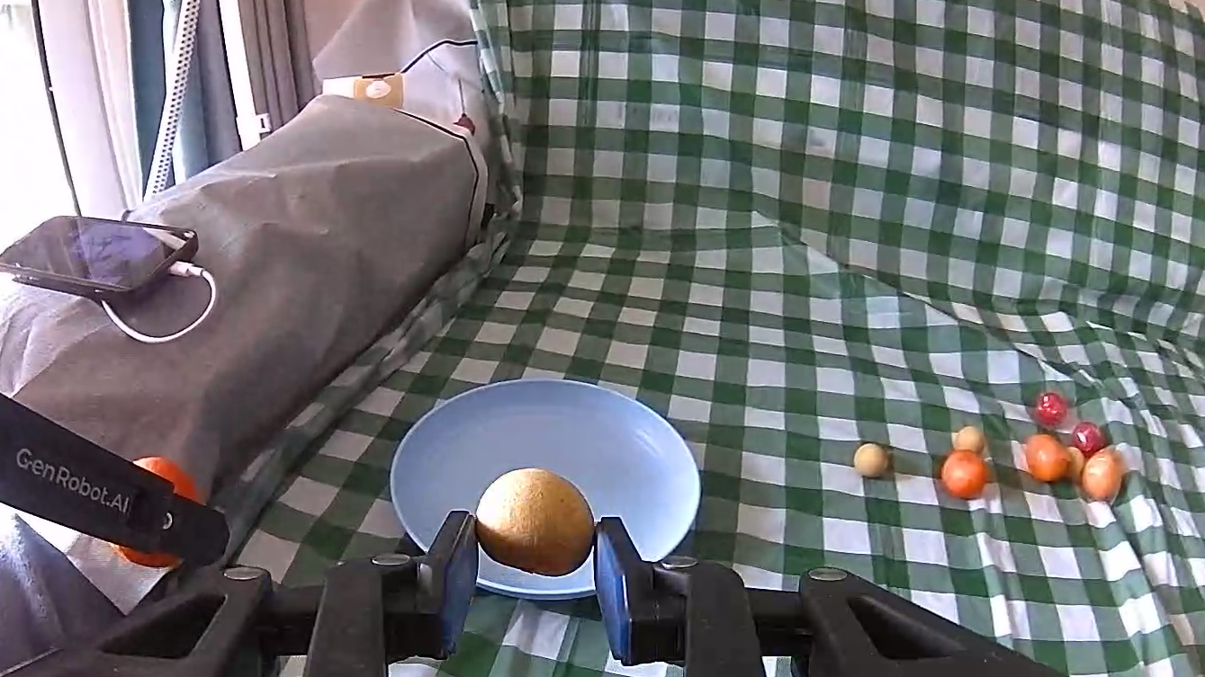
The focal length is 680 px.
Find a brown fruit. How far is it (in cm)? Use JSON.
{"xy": [535, 521], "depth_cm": 12.8}
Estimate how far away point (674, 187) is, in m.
0.729
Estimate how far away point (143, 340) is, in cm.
34.6
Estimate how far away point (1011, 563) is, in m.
0.373
